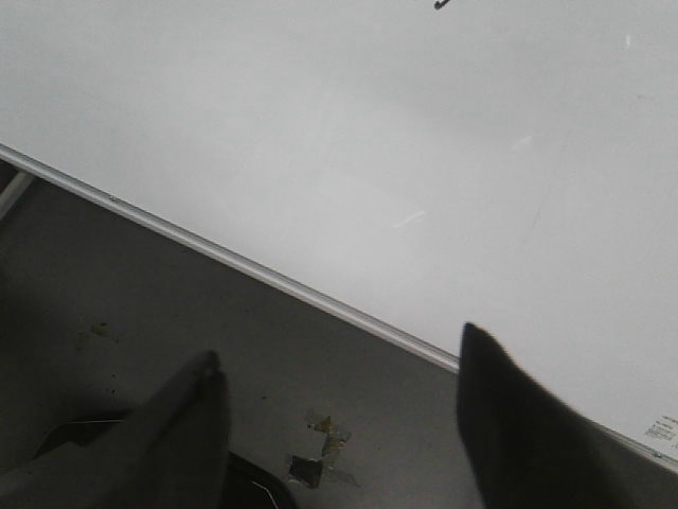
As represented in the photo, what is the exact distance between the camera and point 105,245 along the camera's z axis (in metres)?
1.229

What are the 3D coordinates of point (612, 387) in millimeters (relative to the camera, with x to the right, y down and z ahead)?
(214, 112, 408)

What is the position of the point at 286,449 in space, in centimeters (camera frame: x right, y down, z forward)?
(-10.0, 41.8, 106.3)

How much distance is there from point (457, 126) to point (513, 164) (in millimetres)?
45

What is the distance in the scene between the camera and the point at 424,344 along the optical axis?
1.491 feet

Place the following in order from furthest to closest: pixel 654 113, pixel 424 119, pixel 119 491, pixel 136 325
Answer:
1. pixel 136 325
2. pixel 424 119
3. pixel 654 113
4. pixel 119 491

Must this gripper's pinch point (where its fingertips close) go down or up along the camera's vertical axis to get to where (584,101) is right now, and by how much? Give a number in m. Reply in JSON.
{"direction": "up", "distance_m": 0.115}

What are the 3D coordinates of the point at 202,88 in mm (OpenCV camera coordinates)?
(-103, -119, 407)

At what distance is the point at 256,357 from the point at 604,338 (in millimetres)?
853

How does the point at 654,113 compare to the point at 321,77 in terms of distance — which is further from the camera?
the point at 321,77

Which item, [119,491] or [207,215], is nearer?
[119,491]

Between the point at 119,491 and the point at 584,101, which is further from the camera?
the point at 584,101

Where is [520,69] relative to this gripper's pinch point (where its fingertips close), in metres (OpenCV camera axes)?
(0.108, -0.136, 0.199)

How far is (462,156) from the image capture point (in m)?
0.357

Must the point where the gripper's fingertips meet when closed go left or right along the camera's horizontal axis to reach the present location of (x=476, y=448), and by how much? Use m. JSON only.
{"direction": "right", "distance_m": 0.027}

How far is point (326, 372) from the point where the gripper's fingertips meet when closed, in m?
1.039

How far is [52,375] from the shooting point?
1109mm

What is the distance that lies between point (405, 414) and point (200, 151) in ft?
2.715

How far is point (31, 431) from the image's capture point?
3.482 ft

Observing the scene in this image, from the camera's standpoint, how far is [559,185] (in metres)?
0.343

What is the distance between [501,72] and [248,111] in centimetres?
18.7

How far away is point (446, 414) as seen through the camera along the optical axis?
43.14 inches

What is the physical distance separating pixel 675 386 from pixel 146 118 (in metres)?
0.463

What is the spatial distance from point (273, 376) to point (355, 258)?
0.754 m

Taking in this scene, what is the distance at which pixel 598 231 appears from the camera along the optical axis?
349mm

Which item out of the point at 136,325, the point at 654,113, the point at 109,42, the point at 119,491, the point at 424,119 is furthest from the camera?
the point at 136,325

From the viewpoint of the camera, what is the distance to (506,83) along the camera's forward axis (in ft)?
1.058
